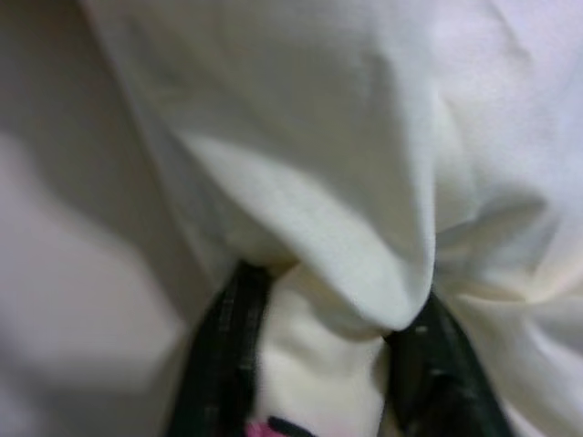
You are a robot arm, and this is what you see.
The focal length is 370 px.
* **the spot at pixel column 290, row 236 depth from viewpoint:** 6.6 centimetres
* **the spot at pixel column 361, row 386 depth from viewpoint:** 7.8 centimetres
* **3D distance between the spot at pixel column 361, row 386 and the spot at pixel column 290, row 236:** 3.7 centimetres
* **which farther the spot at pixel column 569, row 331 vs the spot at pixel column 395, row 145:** The spot at pixel column 569, row 331
